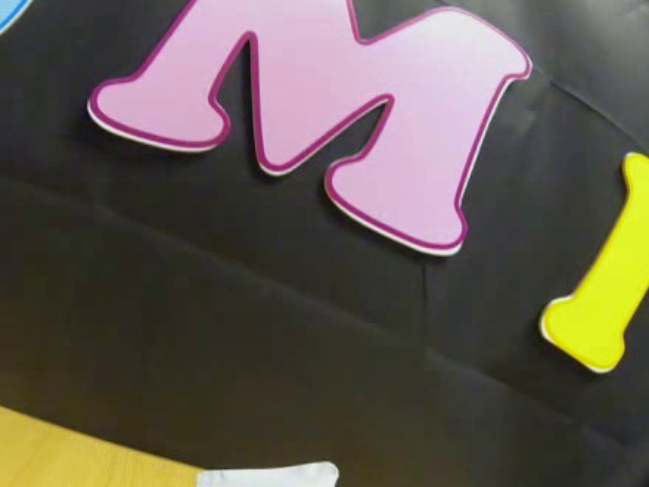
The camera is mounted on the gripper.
- Need depth of point (x=605, y=136) from the camera. Report lengths in centimeters.
- Roughly 49 centimeters.
- Need depth of point (x=2, y=318) from the camera. Report lengths in centimeters.
- Roughly 36 centimeters.
- Need depth of point (x=179, y=285) from the camera. Report lengths in centimeters.
- Roughly 39 centimeters.
- Need depth of point (x=468, y=472) from the camera. Report lengths in centimeters.
- Roughly 49 centimeters.
- Need depth of point (x=58, y=155) from the camera. Report lengths in centimeters.
- Roughly 35 centimeters.
